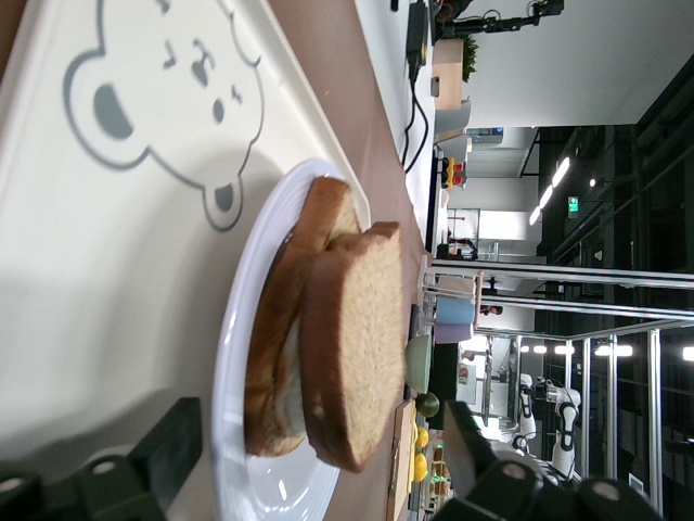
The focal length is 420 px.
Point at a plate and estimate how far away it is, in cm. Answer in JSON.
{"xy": [290, 487], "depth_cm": 24.1}
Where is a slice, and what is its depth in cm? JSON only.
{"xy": [350, 330], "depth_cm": 18.2}
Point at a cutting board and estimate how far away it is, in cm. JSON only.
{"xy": [403, 433], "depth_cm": 94.0}
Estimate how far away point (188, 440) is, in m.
0.140
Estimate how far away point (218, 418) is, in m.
0.138
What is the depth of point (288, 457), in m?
0.259
